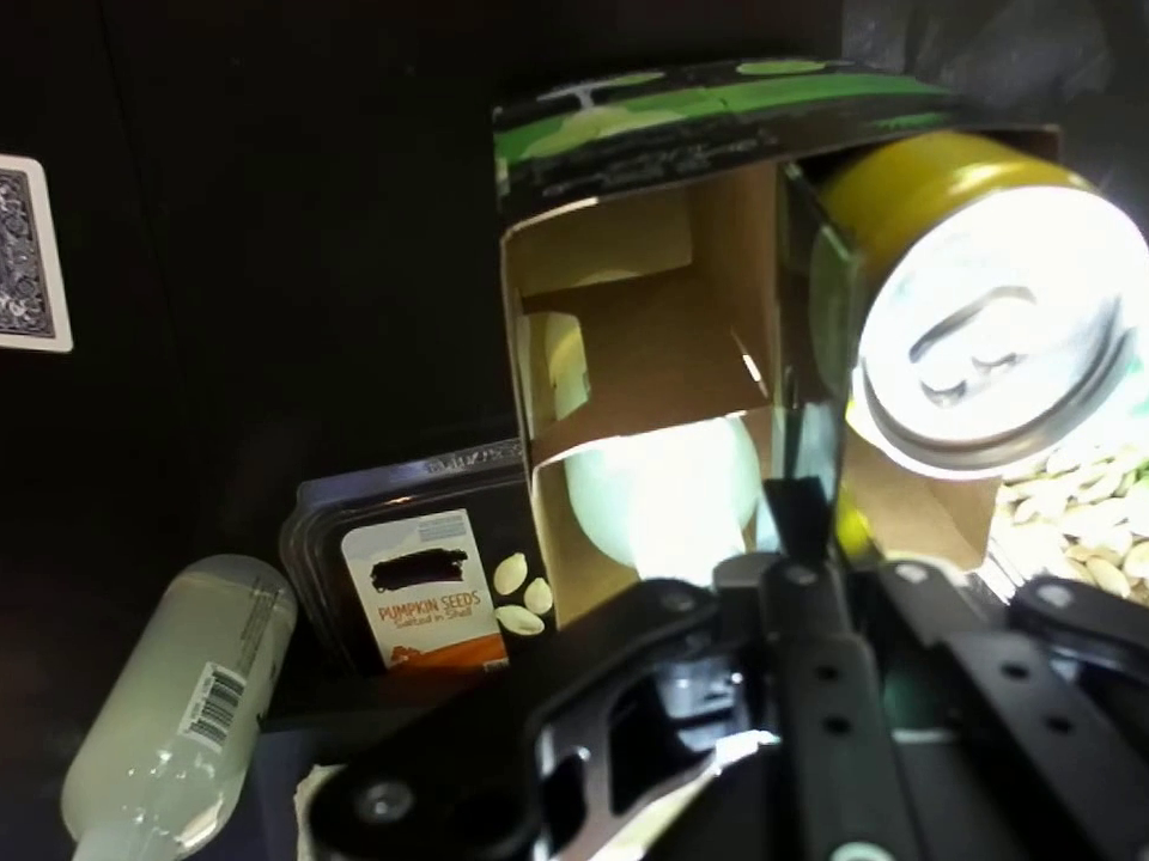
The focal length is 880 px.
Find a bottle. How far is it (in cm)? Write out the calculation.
Position in the image: (186, 706)
Edge pixels: (116, 682), (252, 756)
Size in pixels = √((252 − 116)² + (756 − 682)²) = 155 px
Actual size ≈ 5.0 cm
Distance from the camera = focal length × actual size / size in pixels = 880 × 5.0 / 155 = 28.4 cm
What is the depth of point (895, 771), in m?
0.081
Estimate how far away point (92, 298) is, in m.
0.290
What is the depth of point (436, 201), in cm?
28.9
